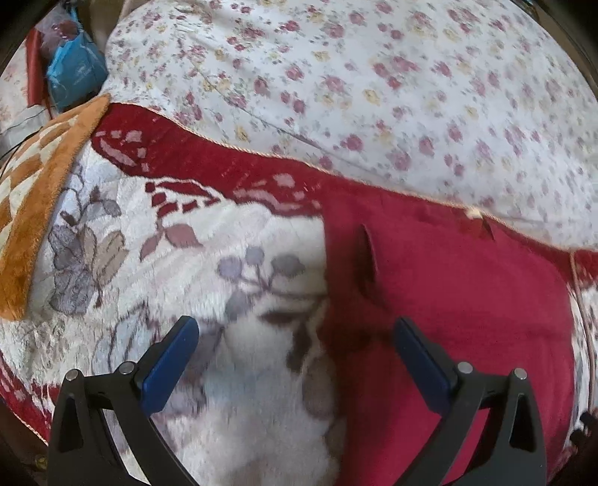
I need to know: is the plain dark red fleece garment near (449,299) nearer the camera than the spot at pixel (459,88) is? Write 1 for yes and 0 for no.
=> 1
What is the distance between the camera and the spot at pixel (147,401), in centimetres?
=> Somewhere near 5.3 centimetres.
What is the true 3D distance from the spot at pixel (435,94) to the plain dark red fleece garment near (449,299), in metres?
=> About 0.305 metres.
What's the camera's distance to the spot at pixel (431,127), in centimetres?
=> Roughly 26.2 centimetres from the viewpoint.
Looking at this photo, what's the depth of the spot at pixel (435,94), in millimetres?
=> It's about 239 millimetres away.
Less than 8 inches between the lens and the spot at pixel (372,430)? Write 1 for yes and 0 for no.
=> 1
